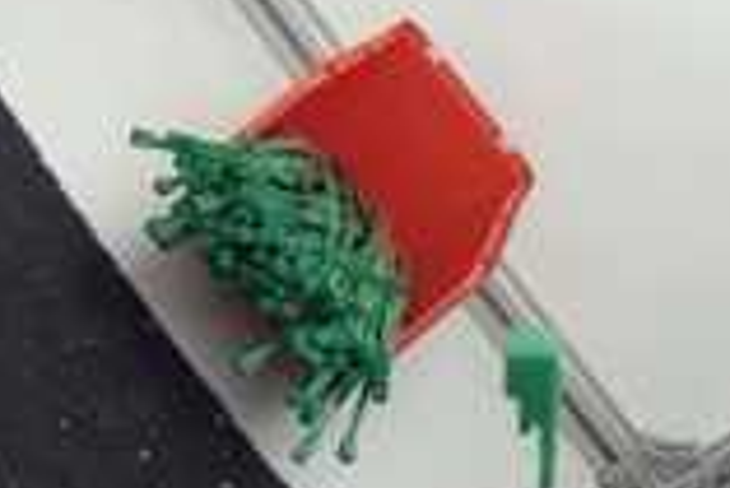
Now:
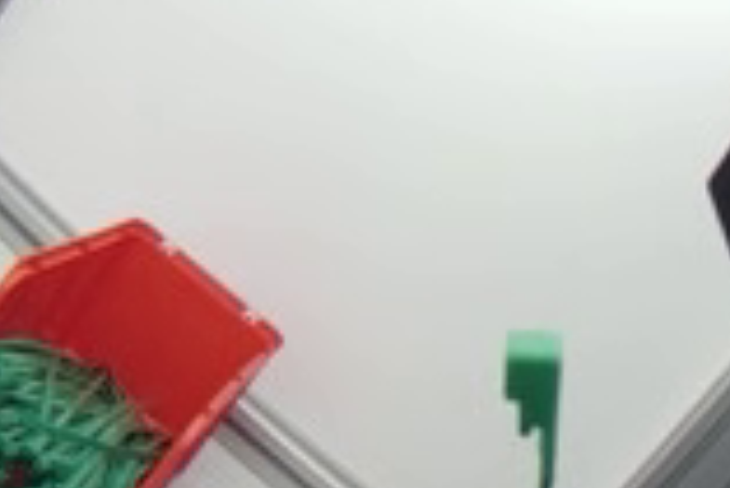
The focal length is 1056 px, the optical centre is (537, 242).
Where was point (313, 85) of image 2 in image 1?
out of view
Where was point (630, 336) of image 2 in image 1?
out of view
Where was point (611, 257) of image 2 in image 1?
out of view
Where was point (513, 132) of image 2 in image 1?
out of view
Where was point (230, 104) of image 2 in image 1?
out of view
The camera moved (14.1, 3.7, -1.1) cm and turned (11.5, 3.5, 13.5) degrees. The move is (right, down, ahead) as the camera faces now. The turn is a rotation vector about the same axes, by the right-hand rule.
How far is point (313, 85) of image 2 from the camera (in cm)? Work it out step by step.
Match in image 1: out of view, so can't triangulate
Depth by eye ≈ 82.7 cm
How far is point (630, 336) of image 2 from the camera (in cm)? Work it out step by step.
Match in image 1: out of view, so can't triangulate
Depth by eye ≈ 82.7 cm
